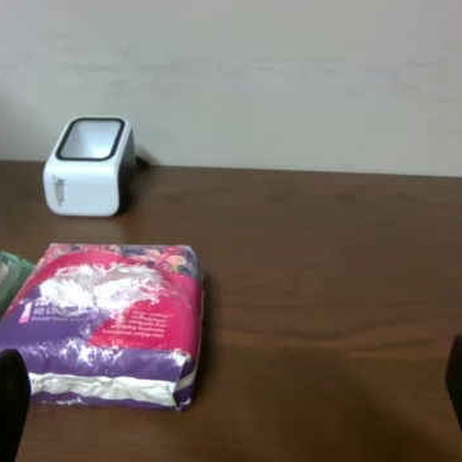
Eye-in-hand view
Operator: If a hand at the photo's centre retreats from the white box-shaped scanner, does it go left or right? Return JSON.
Robot: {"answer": "right"}
Operator: Suppose you stand behind the camera facing the same way. Which shoulder, left or right, is the white box-shaped scanner closer to? Return JSON.
Robot: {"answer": "left"}
